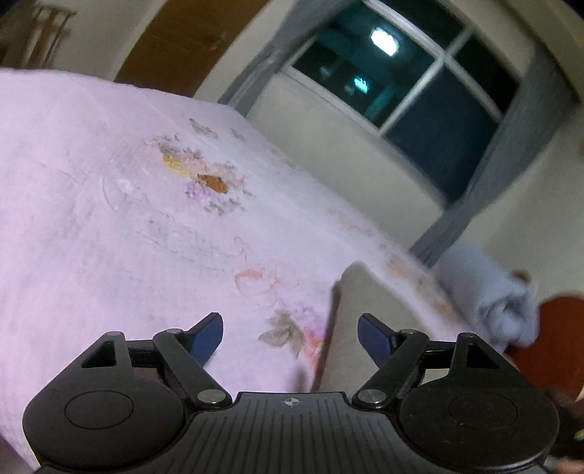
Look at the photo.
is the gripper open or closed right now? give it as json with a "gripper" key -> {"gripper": "open"}
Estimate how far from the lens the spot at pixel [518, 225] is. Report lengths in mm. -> It's about 1569mm away.
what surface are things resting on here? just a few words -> a bed with a floral sheet
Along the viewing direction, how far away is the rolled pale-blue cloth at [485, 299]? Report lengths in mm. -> I'd estimate 905mm.
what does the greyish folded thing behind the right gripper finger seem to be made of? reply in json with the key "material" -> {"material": "fabric"}
